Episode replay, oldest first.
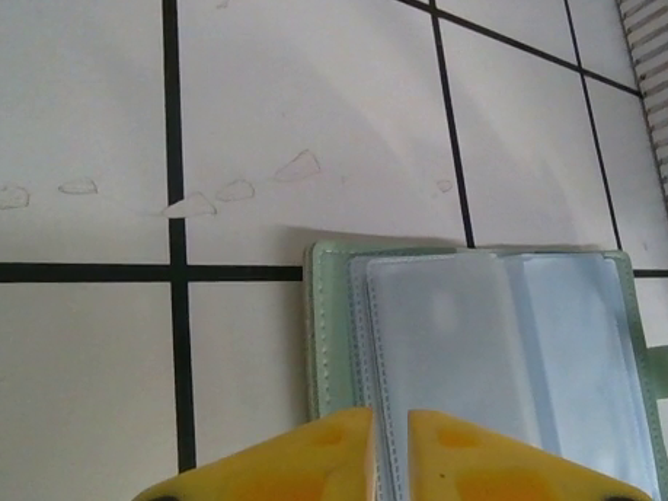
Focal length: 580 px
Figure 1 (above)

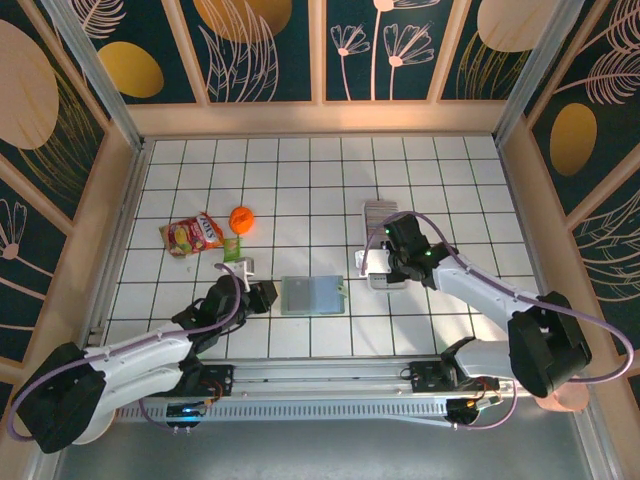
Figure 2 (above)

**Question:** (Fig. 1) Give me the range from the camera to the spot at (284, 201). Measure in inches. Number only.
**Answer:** 6.0

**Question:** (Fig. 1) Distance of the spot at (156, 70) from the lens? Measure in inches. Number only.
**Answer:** 5.6

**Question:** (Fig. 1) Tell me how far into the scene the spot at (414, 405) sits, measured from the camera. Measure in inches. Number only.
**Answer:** 5.9

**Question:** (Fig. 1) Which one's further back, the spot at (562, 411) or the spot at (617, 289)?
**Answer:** spot at (617, 289)

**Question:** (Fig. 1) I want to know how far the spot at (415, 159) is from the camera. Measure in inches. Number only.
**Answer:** 7.3

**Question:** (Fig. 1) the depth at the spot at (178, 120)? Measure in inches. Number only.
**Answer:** 5.6

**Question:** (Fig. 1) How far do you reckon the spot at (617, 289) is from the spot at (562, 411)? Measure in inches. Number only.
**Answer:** 2.5

